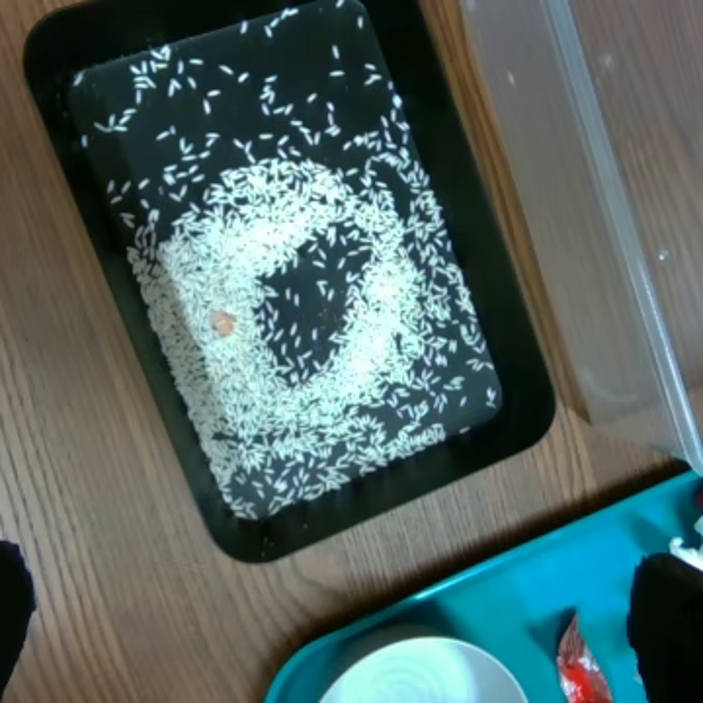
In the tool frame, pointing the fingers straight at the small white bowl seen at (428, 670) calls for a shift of 55 mm to the right and 244 mm down.
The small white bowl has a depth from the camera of 355 mm.
